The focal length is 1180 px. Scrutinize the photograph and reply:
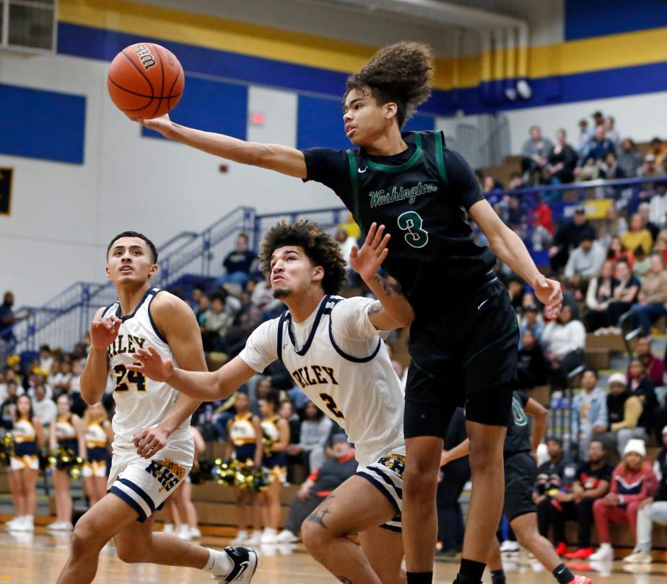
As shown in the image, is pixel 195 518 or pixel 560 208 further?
pixel 560 208

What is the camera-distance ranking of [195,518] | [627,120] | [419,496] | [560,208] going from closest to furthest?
[419,496]
[195,518]
[560,208]
[627,120]

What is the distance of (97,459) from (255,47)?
13.1 meters

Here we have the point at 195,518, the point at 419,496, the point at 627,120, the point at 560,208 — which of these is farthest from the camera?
the point at 627,120

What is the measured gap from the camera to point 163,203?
82.1ft

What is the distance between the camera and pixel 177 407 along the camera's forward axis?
5991 mm

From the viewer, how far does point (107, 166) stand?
2435 cm

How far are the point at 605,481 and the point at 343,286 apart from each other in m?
7.83

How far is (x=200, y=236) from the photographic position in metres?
25.2

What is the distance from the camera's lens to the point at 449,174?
520 cm

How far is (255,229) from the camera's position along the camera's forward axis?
81.2ft

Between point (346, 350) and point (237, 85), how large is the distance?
21.0 m

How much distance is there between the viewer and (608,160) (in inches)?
825

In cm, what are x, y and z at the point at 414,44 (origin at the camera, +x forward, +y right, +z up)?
(551, 38, 116)

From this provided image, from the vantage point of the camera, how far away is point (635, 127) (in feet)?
81.9

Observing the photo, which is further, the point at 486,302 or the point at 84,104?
the point at 84,104

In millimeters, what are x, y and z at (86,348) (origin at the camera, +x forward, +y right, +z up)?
(20079, -4196, -964)

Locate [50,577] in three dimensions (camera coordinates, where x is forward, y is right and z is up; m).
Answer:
(9.15, -2.20, -2.22)

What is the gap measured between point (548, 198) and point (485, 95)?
23.9ft

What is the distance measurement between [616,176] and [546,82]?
6.69 m

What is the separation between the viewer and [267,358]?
595cm

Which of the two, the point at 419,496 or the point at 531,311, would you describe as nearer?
the point at 419,496

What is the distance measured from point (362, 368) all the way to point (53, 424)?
11.4 meters
